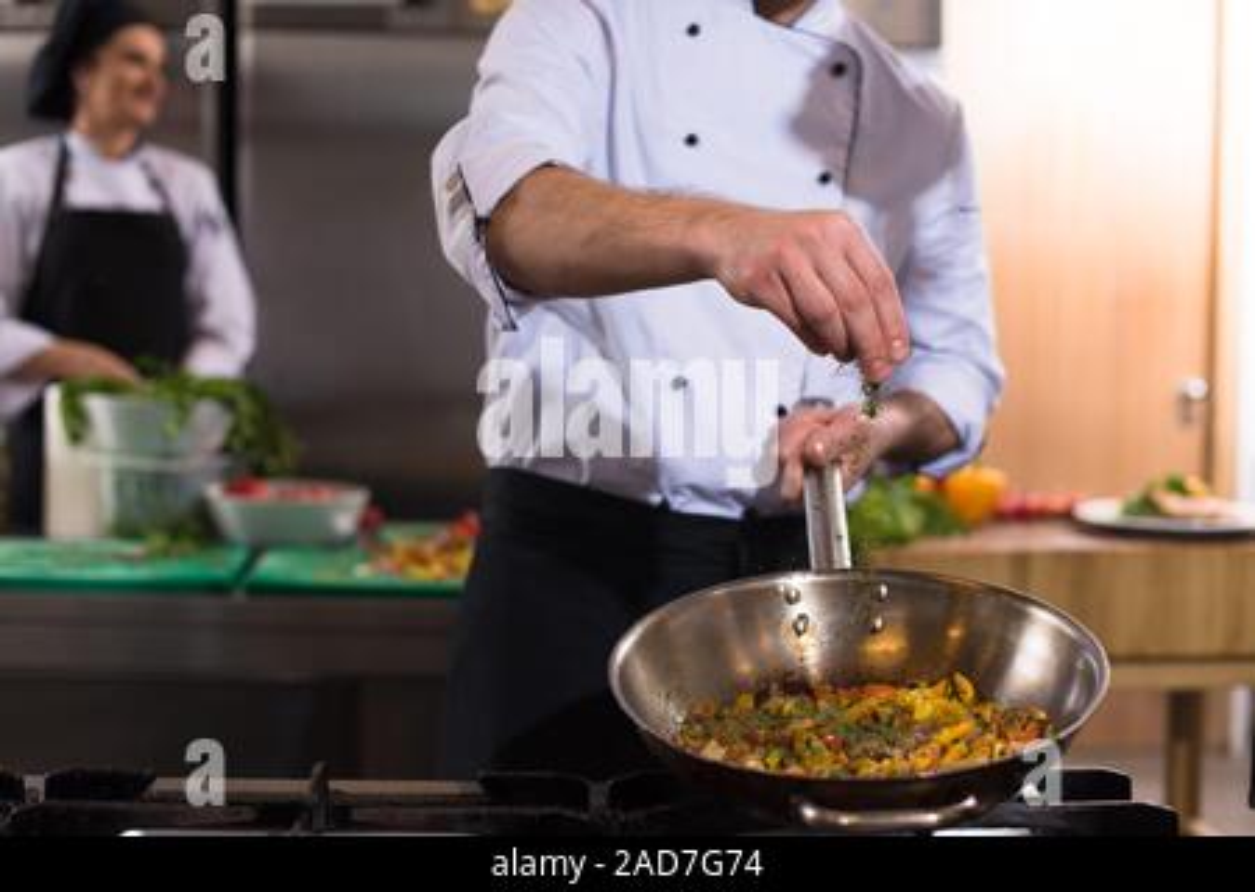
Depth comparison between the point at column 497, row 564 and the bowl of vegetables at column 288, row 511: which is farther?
bowl of vegetables at column 288, row 511
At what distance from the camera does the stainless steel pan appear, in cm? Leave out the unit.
228
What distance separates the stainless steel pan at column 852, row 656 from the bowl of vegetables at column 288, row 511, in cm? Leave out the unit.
135
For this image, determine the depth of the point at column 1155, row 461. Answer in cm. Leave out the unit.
422
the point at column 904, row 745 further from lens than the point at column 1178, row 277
nope
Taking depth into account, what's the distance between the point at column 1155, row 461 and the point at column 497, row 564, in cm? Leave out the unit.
179
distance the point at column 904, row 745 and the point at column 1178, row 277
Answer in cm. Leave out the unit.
189
